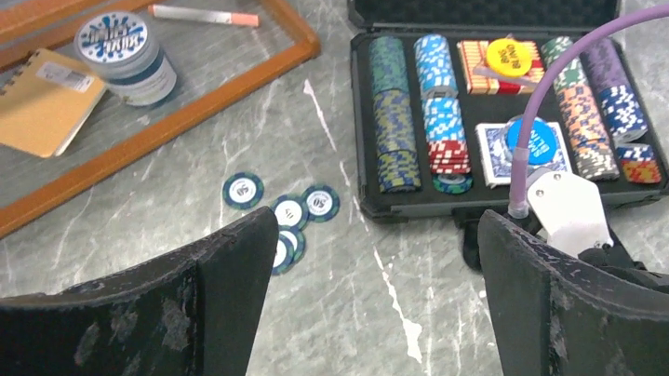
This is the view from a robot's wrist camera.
To pick up the yellow button at [508, 57], how wide is it across? -> About 4.9 cm.
Please give distance of the round blue token at [543, 145] from the yellow button at [508, 57]. -> About 10.6 cm.
what depth is the round blue token at [543, 145] at -> About 39.0 cm.
Distance of the yellow button at [508, 57] from the lens? -> About 42.8 cm.
